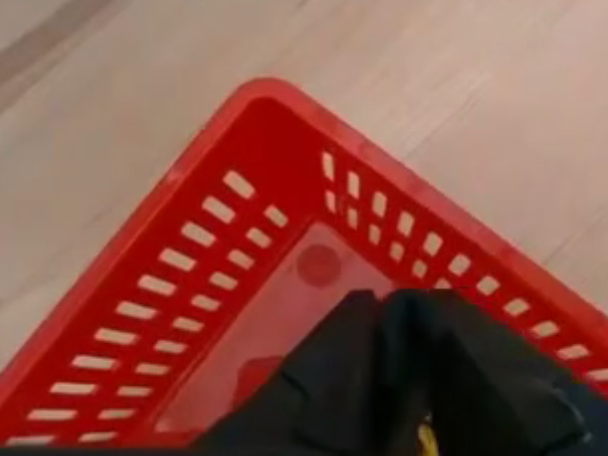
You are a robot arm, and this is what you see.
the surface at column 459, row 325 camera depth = 9 centimeters
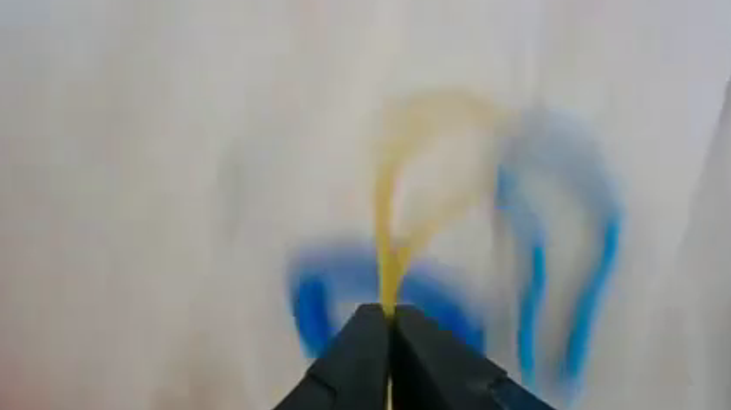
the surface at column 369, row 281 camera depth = 18 centimeters
